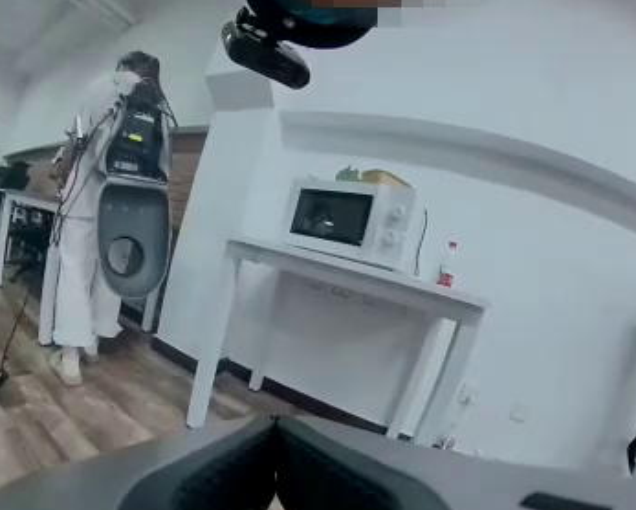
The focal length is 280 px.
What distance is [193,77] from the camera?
1.74 metres

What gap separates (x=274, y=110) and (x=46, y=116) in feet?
12.96

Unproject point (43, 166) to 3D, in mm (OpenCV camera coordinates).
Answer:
(-3430, -1267, 2473)

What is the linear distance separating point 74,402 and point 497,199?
199.2 centimetres

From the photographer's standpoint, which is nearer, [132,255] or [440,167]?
[132,255]

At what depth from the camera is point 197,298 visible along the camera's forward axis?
1.37 metres

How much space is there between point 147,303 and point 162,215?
1010 mm

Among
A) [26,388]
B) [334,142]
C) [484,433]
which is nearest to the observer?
[26,388]

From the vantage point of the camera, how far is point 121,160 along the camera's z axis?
2.812 ft

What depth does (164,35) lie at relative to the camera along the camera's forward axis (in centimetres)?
197.6

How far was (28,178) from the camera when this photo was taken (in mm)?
2541

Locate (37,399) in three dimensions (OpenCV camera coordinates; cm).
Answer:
(-101.9, 51.5, 62.1)

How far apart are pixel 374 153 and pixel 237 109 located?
2.647 ft

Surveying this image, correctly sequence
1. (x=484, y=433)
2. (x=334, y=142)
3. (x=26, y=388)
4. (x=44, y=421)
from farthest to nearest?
1. (x=334, y=142)
2. (x=484, y=433)
3. (x=26, y=388)
4. (x=44, y=421)

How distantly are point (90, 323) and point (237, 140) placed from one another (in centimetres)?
117.8

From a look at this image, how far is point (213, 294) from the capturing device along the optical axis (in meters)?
1.35

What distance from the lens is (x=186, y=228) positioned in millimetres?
1459

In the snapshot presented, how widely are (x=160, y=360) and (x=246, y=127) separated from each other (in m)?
1.40

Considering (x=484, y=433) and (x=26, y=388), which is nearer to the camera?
(x=26, y=388)

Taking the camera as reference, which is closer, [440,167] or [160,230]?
[160,230]

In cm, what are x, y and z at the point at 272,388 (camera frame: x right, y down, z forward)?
(-23.5, 71.9, 137.3)

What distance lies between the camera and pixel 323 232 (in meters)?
0.92

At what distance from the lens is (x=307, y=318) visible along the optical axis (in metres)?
1.38
